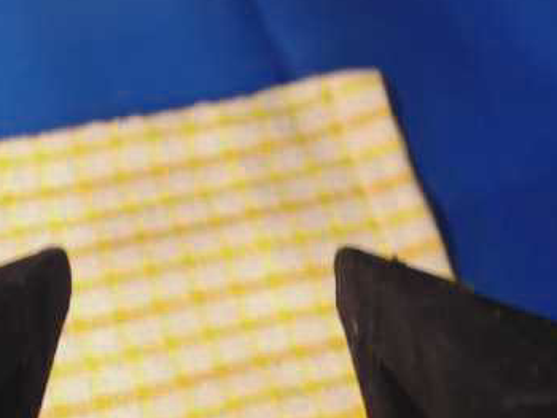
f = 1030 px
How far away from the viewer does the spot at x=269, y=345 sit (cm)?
About 34.7 centimetres from the camera.
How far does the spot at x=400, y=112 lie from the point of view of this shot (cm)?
Estimated at 40.0 centimetres.
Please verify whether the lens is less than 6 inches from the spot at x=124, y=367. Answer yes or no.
no
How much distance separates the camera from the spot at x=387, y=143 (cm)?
39.1 centimetres, roughly.
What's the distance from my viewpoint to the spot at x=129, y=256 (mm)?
The spot at x=129, y=256 sits about 357 millimetres away.
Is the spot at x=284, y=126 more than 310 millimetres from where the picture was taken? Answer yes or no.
yes
